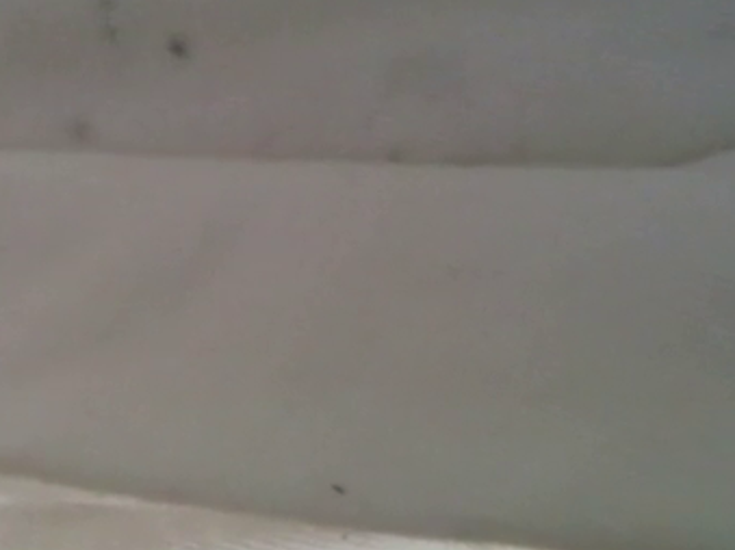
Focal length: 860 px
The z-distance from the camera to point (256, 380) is 0.09 meters.
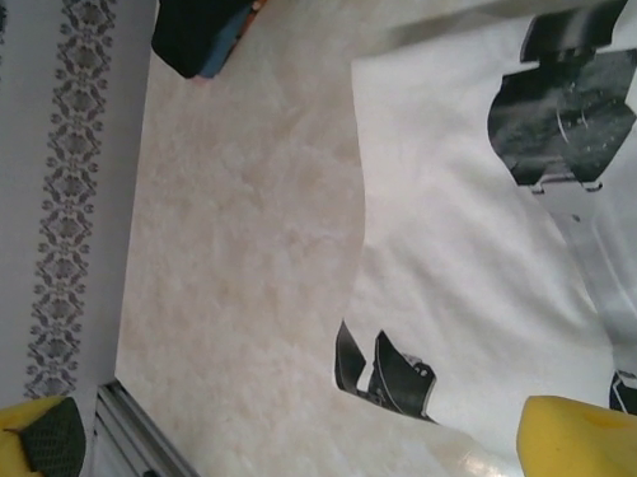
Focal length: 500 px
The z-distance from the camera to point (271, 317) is 0.42 meters.
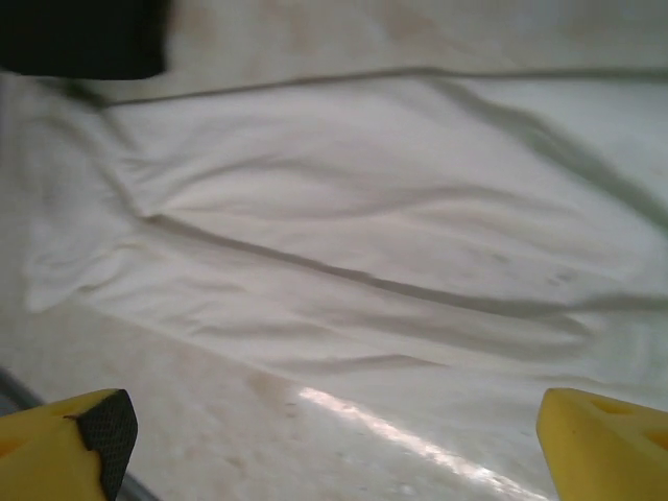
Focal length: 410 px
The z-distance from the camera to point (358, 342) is 0.29 meters.
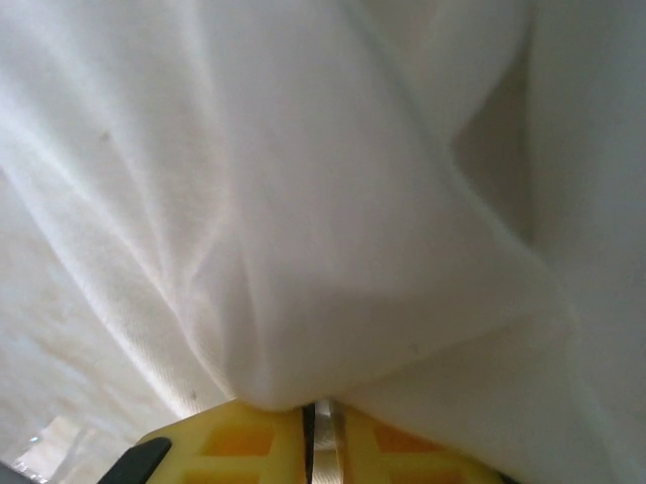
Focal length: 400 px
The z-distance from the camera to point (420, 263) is 0.07 meters.
